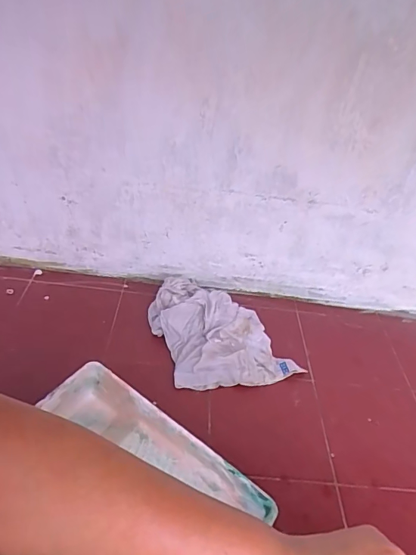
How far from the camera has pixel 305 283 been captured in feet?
3.187

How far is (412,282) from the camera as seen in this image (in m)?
0.968

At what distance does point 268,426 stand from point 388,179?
1.717ft

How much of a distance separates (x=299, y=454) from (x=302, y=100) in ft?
2.007

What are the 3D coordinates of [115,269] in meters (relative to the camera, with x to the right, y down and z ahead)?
(-0.204, -0.017, 0.934)

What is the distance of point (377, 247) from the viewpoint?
92.3 cm

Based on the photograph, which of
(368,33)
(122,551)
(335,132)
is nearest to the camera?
(122,551)

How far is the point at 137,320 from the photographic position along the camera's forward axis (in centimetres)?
85.3

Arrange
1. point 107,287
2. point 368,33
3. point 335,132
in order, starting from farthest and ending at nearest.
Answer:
1. point 107,287
2. point 335,132
3. point 368,33

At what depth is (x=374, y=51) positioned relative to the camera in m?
0.724

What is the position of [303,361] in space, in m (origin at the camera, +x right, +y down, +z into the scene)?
(0.189, 0.166, 0.838)

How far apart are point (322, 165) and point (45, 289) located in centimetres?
61.0

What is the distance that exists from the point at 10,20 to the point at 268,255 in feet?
2.035

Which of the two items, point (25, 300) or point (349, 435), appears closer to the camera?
point (349, 435)

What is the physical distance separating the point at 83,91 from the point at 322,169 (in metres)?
0.454

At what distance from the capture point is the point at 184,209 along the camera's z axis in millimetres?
855

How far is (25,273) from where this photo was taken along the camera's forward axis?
88.7 cm

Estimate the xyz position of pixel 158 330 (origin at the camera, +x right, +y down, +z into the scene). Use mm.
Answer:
(-96, 103, 822)

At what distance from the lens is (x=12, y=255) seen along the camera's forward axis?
0.891 metres

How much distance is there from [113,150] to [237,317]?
1.327 ft

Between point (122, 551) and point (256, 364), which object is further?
point (256, 364)

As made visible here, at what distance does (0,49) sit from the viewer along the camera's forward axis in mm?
560
